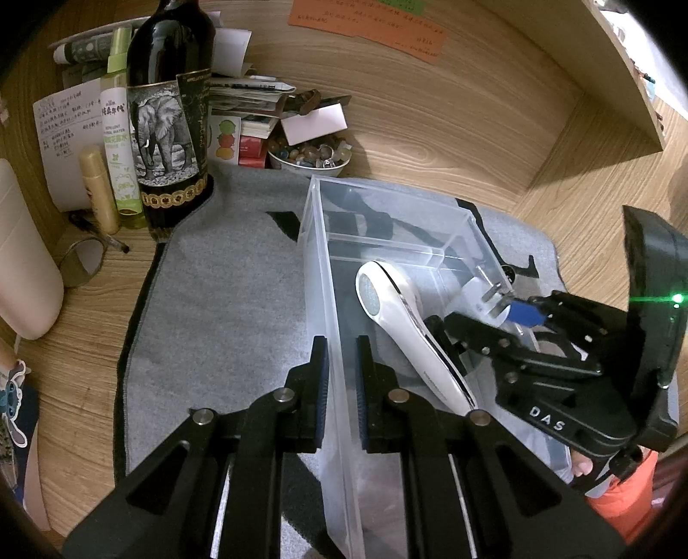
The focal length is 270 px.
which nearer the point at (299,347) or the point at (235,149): the point at (299,347)
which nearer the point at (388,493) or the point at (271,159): the point at (388,493)
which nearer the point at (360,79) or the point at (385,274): the point at (385,274)
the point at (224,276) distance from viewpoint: 203 millimetres
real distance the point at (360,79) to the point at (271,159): 169 millimetres
